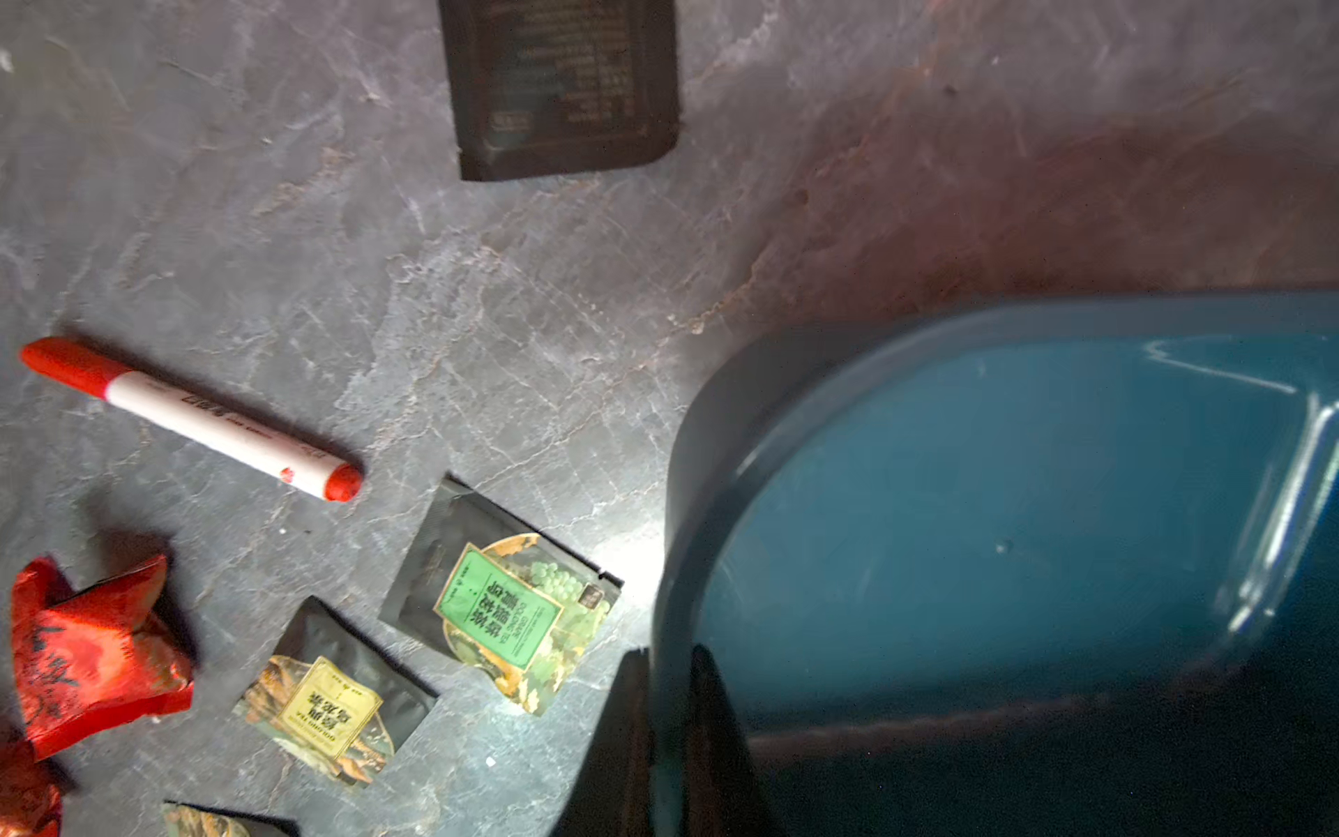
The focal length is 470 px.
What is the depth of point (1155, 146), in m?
0.147
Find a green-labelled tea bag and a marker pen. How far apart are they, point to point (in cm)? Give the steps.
Green-labelled tea bag: at (495, 597), depth ≈ 21.1 cm
Marker pen: at (202, 428), depth ≈ 19.6 cm
Offset in the image plane ≈ 13.7 cm
Depth offset = 21.1 - 19.6 = 1.5 cm
Distance = √(offset in the image plane² + depth offset²) = √(13.7² + 1.5²) = 13.8 cm
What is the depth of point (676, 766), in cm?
7.7
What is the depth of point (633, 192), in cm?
16.9
